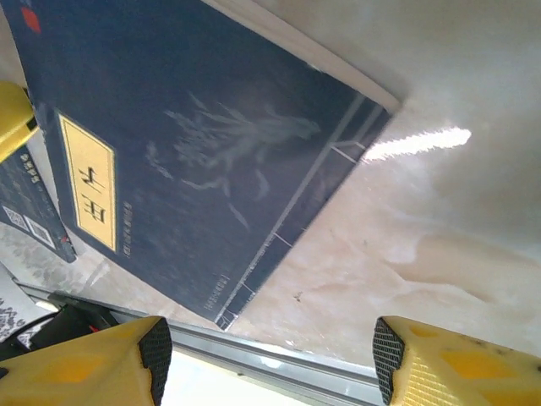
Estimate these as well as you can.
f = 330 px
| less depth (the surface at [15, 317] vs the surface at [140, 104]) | The surface at [140, 104] |
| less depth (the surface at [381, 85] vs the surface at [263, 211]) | The surface at [381, 85] |
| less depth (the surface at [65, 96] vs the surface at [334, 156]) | The surface at [334, 156] |
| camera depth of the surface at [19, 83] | 18.8 centimeters |
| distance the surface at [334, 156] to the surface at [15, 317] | 81.2 centimeters |
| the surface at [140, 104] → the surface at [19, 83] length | 10.9 centimeters |
